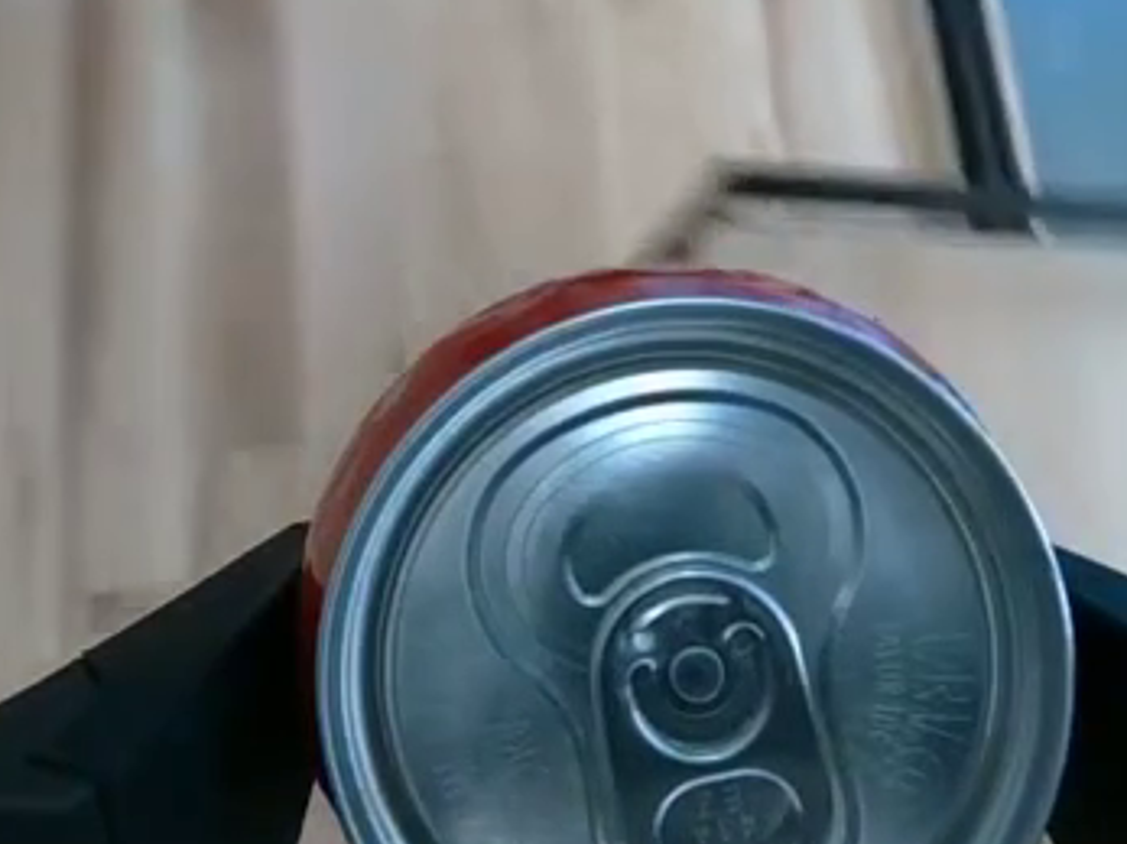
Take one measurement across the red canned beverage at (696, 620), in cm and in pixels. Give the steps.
Real size: about 5.7 cm
Opposite edges: (323, 620), (1066, 620)
Size in the image = 1066 - 323 = 743 px
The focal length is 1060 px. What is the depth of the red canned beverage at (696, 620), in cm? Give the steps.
Distance from the camera = focal length * real size / size in the image = 1060 * 5.7 / 743 = 8.1 cm
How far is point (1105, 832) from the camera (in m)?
0.084
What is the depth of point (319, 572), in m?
0.082
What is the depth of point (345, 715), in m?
0.079
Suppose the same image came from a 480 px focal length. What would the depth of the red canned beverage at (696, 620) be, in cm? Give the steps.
Distance from the camera = focal length * real size / size in the image = 480 * 5.7 / 743 = 3.7 cm
